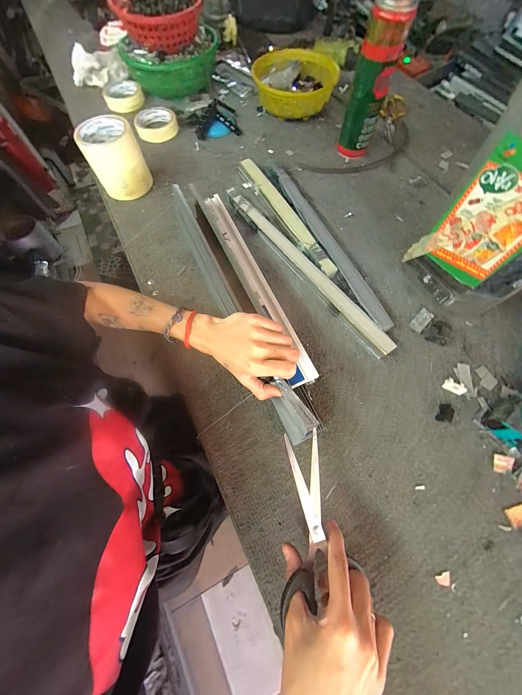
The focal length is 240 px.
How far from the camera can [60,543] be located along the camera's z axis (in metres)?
0.160

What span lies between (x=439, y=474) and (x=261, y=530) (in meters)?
0.226

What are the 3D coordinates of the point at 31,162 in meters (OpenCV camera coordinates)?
(-1.279, -1.032, 1.361)

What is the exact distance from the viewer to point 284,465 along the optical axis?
0.996ft

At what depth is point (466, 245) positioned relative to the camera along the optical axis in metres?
0.302

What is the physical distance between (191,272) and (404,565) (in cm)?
48.1

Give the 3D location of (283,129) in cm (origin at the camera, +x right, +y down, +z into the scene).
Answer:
(5.3, -51.4, 57.7)

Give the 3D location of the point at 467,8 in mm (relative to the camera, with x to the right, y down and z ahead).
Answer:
(1073, -1759, 1267)

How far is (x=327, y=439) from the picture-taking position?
315 mm

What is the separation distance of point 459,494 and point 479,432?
82 millimetres

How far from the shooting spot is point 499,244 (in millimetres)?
274

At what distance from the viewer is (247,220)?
0.450 metres

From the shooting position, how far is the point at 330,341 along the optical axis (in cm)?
36.7

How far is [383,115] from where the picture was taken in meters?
0.586

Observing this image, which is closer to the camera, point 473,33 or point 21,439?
point 21,439

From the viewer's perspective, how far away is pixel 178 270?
0.419m

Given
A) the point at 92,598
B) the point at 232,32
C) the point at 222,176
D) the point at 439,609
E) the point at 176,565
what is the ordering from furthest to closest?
the point at 232,32, the point at 222,176, the point at 176,565, the point at 439,609, the point at 92,598

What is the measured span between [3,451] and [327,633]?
0.860 ft

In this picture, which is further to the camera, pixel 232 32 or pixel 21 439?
pixel 232 32

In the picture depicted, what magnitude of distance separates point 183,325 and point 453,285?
1.224 feet

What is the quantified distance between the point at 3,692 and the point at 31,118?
2.680 metres

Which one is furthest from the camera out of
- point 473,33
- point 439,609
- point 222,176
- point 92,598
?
point 473,33

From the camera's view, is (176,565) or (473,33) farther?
(473,33)
